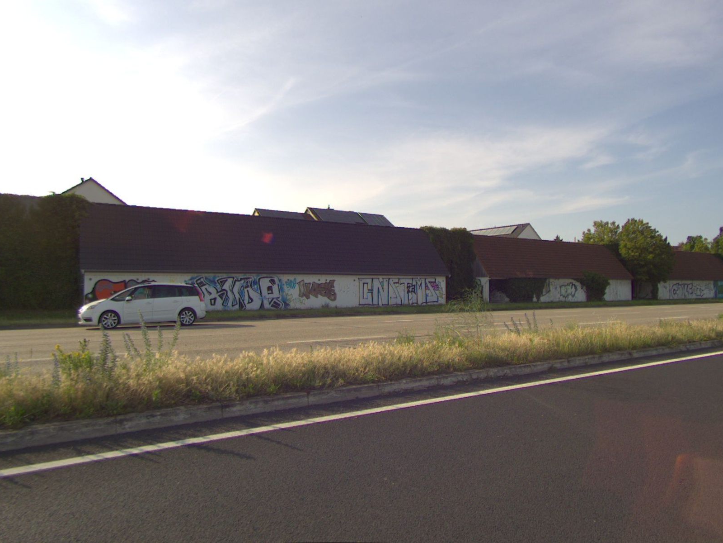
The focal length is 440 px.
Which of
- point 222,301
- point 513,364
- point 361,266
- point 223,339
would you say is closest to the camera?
point 513,364

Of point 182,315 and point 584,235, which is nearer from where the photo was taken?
point 182,315

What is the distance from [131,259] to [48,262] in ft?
15.3

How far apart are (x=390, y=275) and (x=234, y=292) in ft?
41.6

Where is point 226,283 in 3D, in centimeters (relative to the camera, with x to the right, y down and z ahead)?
(-874, 75, 2819)

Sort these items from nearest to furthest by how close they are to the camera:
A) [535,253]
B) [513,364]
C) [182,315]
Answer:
[513,364] → [182,315] → [535,253]

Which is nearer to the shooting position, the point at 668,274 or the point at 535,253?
the point at 535,253

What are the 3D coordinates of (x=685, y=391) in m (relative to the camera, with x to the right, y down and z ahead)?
(4.31, 1.53, 6.16)

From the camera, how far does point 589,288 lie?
49.8m

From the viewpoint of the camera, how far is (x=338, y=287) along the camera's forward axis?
1293 inches

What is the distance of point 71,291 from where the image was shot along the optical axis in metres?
25.1

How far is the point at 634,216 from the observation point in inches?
2214

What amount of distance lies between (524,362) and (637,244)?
185 feet

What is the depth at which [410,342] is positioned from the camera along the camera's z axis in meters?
7.27

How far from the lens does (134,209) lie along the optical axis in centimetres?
2753

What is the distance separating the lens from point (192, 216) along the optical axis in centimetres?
2939

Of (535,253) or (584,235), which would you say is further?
(584,235)

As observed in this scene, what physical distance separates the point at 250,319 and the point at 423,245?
23.5 meters

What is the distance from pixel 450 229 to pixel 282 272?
19100 millimetres

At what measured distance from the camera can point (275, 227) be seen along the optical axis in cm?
3237

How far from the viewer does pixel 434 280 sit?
125ft

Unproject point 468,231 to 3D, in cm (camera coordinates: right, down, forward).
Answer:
(1036, -379, 4394)

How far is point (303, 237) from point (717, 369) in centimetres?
2767
